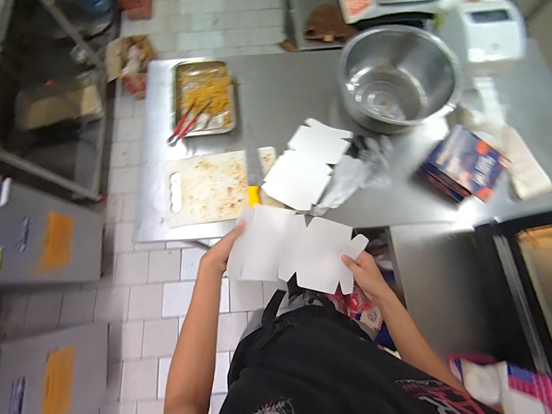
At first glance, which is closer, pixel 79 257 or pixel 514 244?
pixel 514 244

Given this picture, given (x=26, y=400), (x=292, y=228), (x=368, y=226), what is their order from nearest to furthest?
(x=292, y=228)
(x=368, y=226)
(x=26, y=400)

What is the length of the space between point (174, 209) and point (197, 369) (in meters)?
0.51

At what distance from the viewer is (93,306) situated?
1.55 m

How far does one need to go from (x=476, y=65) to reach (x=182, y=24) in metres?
2.40

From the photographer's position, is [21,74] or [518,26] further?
[21,74]

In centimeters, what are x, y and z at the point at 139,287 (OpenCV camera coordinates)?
(-88.0, 52.1, 157.4)

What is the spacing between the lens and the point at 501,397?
0.59 m

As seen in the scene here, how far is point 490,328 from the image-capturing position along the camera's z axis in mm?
686

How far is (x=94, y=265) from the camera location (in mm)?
1405

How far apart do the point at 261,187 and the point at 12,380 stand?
111.0 cm

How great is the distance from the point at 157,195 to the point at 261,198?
340 mm

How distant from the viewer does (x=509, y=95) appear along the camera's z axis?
2.749ft

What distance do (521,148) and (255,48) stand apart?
200.0 centimetres

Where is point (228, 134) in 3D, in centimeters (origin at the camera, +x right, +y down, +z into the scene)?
(-17.2, -26.2, 88.0)

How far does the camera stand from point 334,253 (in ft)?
1.98

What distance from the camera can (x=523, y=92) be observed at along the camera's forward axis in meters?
0.83

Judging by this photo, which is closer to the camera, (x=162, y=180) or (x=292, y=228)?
(x=292, y=228)

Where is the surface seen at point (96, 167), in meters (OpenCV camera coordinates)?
(-1.207, -0.266, 1.643)

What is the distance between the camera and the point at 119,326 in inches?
58.54

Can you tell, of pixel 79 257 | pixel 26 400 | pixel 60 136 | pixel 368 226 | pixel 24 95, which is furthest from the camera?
pixel 60 136

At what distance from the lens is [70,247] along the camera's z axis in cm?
123.0

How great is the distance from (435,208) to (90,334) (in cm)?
171.9
